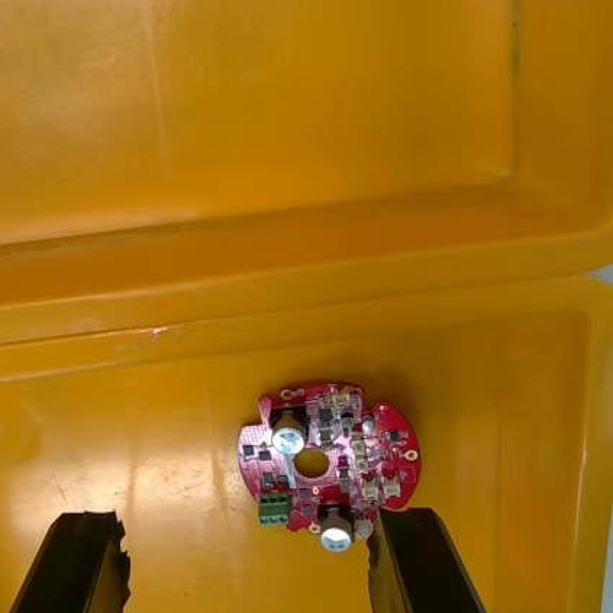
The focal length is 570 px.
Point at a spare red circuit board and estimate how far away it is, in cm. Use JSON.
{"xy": [329, 474], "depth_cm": 29.1}
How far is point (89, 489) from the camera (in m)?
0.298
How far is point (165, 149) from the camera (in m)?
0.245
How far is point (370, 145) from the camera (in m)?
0.248
